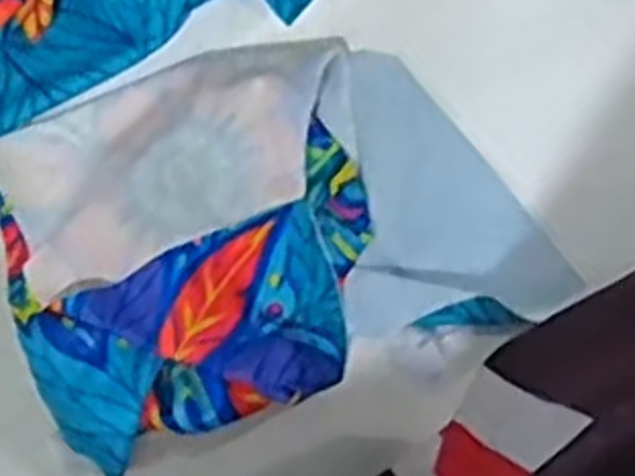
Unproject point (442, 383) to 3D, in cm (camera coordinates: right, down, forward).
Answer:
(7.0, 8.1, 66.5)

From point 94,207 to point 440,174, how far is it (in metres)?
0.19

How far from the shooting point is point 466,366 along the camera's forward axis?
0.66m

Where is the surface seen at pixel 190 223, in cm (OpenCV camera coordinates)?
(-6.7, -0.8, 62.5)

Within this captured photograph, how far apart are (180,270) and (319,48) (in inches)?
6.28

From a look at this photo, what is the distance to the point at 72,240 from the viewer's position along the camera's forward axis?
62.8 cm

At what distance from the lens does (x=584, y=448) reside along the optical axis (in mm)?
385

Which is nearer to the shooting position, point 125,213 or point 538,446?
point 538,446

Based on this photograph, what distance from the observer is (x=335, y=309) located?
25.05 inches

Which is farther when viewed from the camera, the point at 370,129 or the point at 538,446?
the point at 370,129

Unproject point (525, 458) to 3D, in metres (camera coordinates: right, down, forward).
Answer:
(0.073, 0.077, 0.418)

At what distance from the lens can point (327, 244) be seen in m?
0.64

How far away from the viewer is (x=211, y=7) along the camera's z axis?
68.0 centimetres

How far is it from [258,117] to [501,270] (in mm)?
157

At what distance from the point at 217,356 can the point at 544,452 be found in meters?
0.24

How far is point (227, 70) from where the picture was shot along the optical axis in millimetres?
676

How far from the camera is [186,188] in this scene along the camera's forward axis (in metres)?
0.63

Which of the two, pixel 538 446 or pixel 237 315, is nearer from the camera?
pixel 538 446

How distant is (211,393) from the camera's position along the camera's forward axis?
0.61 metres

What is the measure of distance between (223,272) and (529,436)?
23.4cm

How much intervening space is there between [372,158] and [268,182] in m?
0.06
